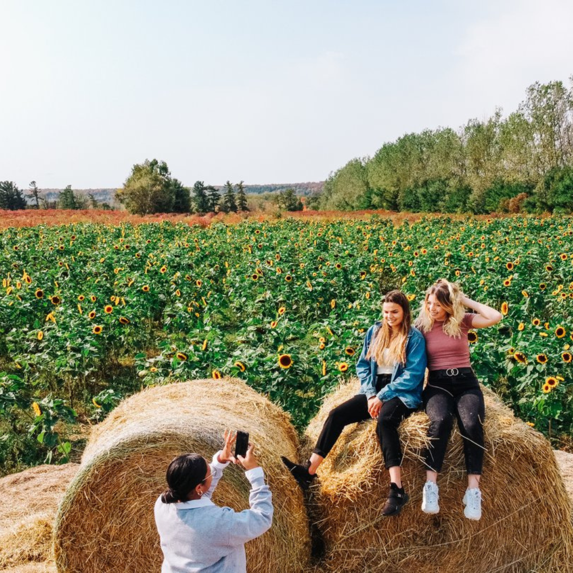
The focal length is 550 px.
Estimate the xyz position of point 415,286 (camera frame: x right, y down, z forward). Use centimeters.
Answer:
(242, 0, 1035)

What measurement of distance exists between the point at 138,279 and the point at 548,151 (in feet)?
128

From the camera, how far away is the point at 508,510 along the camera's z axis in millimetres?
3498

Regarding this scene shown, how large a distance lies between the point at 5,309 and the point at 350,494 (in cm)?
645

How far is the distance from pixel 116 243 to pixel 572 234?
13.8 meters

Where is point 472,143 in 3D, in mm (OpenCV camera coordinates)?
(16790, -12873, 49594)

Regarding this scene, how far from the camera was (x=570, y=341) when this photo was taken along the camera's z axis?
19.7 ft

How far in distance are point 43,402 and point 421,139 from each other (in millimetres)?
61622

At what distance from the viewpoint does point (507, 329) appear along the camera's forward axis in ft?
20.8

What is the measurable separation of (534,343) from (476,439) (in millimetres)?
2556

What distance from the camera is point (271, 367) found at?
5.32 metres

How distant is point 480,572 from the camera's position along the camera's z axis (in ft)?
11.6

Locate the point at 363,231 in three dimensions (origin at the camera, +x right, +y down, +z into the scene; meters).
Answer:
(2.75, -1.95, 19.59)

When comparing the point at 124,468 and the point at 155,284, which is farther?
the point at 155,284

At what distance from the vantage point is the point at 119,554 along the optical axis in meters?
3.22

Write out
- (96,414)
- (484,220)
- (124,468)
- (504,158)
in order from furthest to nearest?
(504,158) > (484,220) > (96,414) > (124,468)

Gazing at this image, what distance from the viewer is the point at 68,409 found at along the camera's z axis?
4859 millimetres

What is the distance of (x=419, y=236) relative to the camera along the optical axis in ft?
55.8

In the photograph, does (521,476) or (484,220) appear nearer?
(521,476)

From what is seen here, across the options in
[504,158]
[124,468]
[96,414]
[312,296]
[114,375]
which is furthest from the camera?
[504,158]

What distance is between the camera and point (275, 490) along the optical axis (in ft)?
10.6

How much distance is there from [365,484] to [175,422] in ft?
4.04

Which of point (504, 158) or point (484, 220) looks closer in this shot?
point (484, 220)
